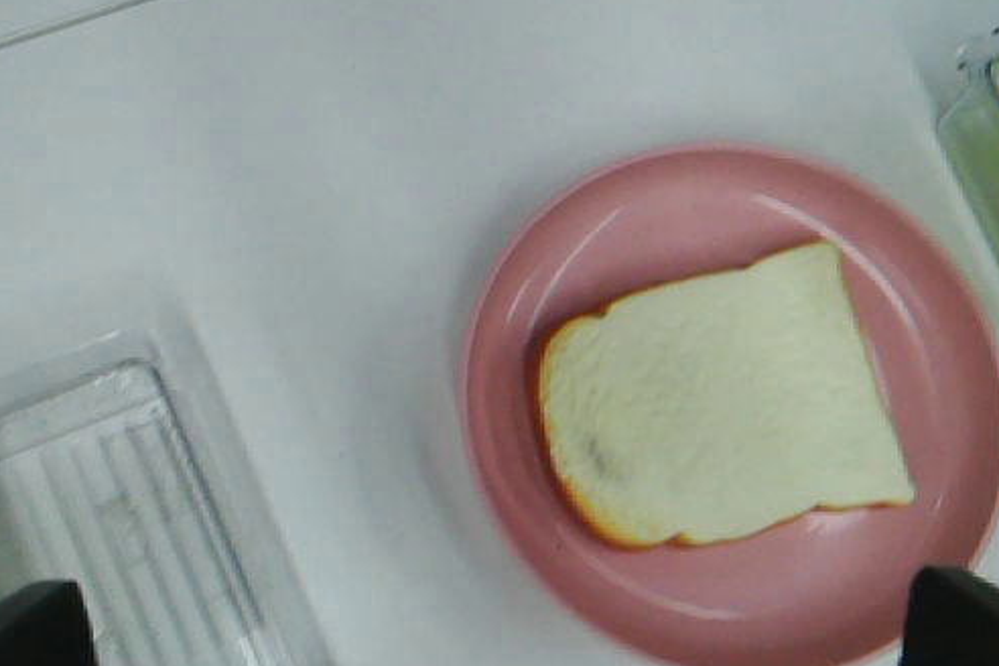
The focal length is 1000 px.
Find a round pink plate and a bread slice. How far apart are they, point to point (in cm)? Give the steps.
Round pink plate: pixel (807, 597), depth ~ 38.8 cm
Bread slice: pixel (711, 407), depth ~ 37.7 cm
Gap across the image ~ 8.3 cm
Depth gap = 38.8 - 37.7 = 1.1 cm
Straight-line distance = sqrt(gap across the image**2 + depth gap**2) = sqrt(8.3**2 + 1.1**2) = 8.4 cm
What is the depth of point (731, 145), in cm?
38.6
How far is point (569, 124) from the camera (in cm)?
41.8
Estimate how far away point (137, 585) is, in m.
0.383
